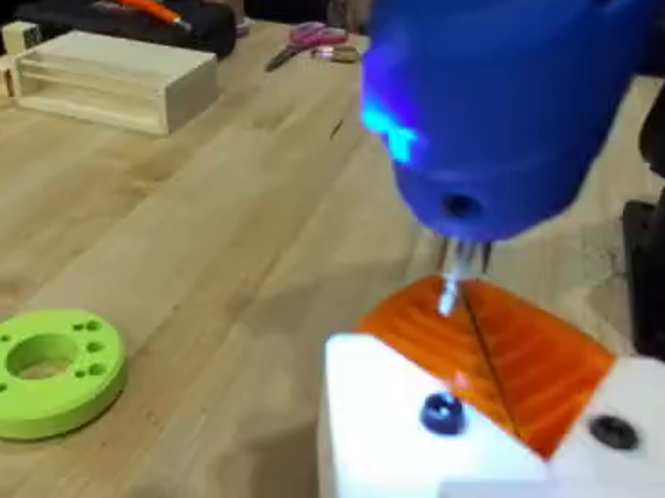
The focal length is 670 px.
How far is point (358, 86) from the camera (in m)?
0.802
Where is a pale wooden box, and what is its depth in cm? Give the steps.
Pixel: (127, 83)
Opposite edges: (13, 64), (213, 99)
Span in pixels = sqrt((213 - 13)**2 + (99 - 64)**2) = 203 px
Actual span ~ 21.3 cm
Distance = focal length * actual span / span in pixels = 670 * 21.3 / 203 = 70.3 cm
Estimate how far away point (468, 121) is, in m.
0.103
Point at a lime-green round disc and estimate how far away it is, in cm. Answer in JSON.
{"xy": [41, 365], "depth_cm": 38.6}
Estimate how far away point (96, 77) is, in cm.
68.0
